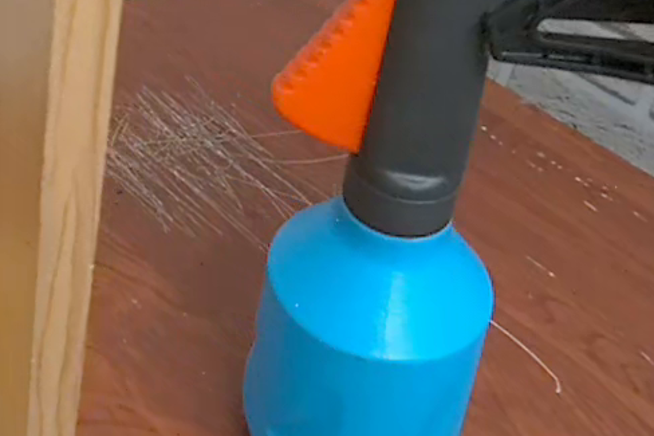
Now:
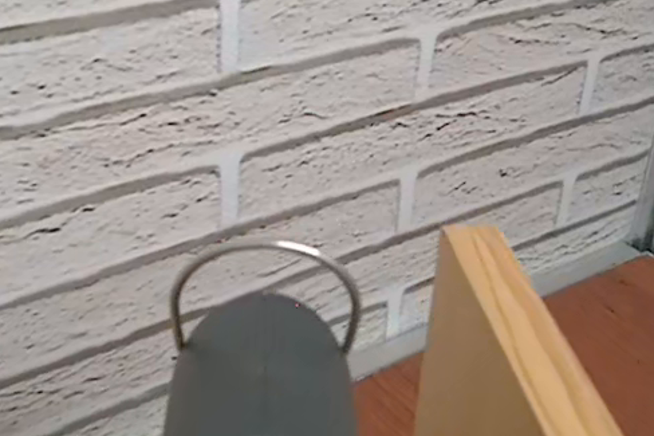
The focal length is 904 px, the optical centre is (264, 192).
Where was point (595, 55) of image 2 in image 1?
out of view
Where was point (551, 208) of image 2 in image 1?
out of view
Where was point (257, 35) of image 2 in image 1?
out of view
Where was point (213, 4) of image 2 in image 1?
out of view
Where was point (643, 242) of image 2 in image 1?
out of view
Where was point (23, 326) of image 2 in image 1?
out of view
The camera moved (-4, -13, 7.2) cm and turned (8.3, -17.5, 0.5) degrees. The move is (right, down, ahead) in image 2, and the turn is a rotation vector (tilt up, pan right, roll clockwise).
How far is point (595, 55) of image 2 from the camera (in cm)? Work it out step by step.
In image 1: out of view, so can't triangulate
Depth ≈ 65.6 cm
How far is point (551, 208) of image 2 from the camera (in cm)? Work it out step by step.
In image 1: out of view, so can't triangulate
Depth ≈ 70.3 cm
